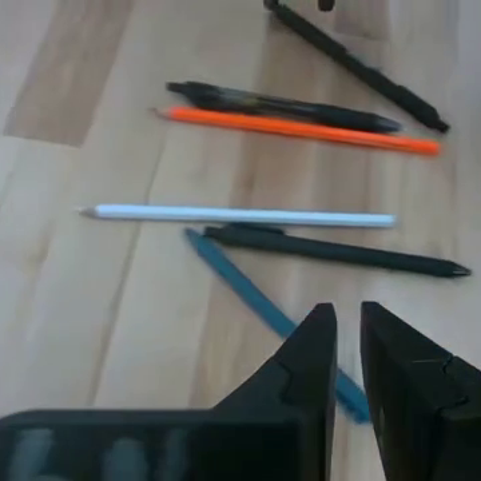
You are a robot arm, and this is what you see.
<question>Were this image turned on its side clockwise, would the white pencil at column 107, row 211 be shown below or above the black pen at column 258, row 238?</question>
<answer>Above</answer>
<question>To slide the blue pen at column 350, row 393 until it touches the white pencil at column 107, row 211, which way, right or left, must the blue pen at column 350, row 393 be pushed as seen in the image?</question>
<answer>Left</answer>
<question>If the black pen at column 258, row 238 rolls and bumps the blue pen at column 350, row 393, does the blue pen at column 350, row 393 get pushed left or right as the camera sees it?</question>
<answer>Right</answer>
